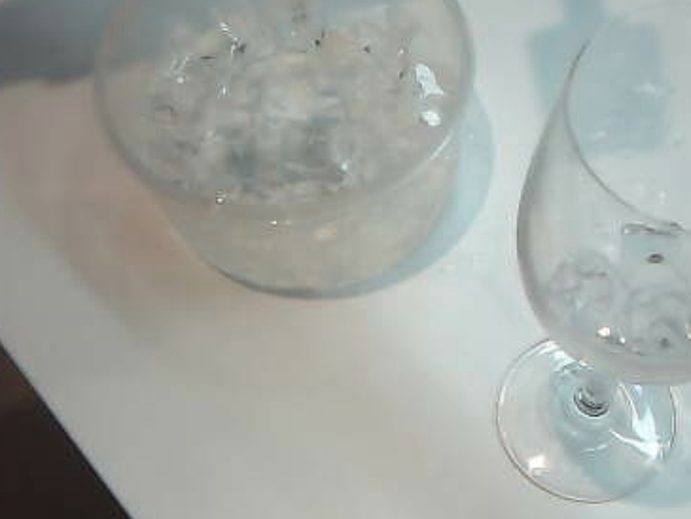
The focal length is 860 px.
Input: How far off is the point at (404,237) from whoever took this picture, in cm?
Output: Around 39.1 cm.
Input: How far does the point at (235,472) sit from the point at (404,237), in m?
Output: Around 0.126 m.
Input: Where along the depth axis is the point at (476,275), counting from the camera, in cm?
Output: Around 39.6 cm.
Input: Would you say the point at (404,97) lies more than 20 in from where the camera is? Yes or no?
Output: No.
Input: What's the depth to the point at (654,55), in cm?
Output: Around 19.8 cm.
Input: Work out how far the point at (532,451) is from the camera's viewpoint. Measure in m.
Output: Around 0.351 m.
